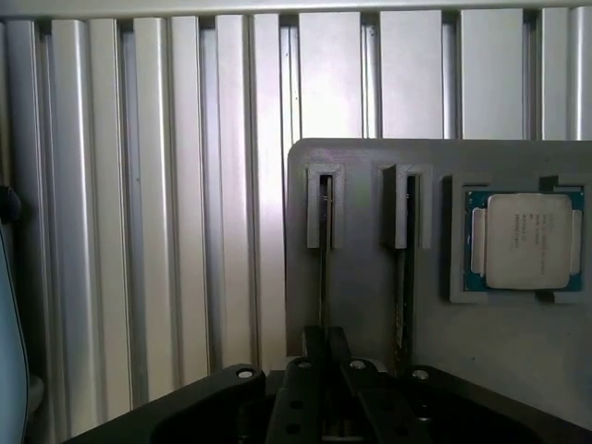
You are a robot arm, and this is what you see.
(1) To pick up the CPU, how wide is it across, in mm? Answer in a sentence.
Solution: Measured across, the CPU comes to 51 millimetres.
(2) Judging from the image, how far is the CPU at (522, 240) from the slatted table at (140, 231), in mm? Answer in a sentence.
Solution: The straight-line distance between the CPU and the slatted table is 177 millimetres.
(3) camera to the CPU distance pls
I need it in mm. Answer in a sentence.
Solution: The CPU sits 157 millimetres from the camera.
